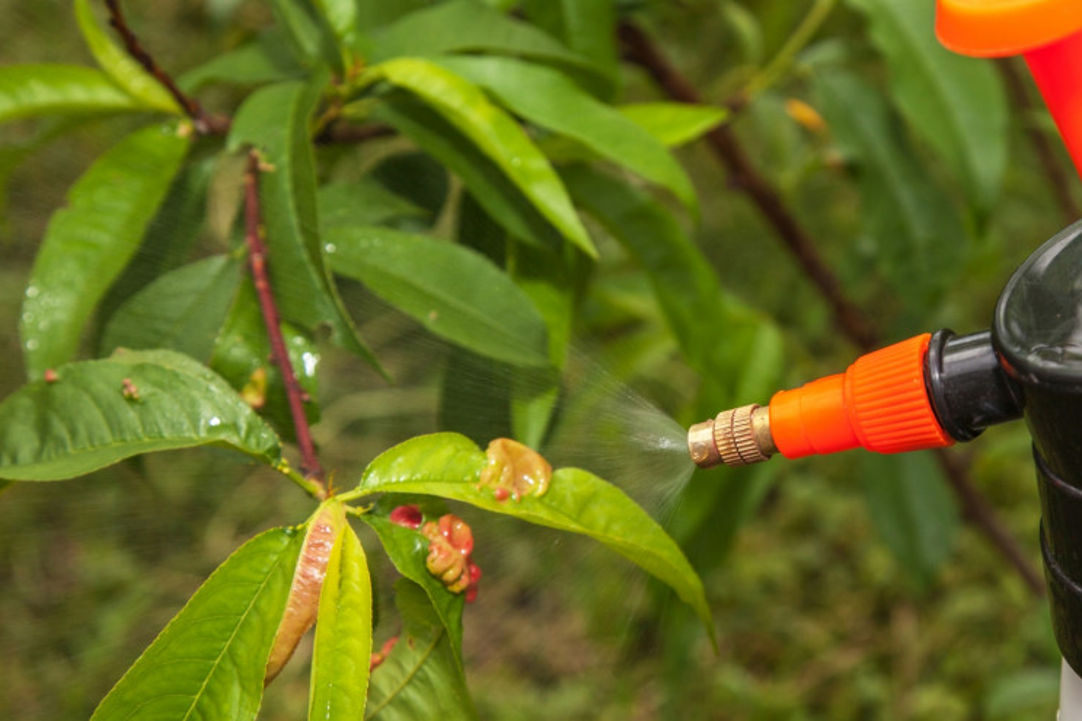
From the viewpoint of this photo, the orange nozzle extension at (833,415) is 0.27 m away.
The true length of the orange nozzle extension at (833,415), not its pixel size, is 0.04 m.
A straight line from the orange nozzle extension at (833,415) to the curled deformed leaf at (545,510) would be 0.06 m long.
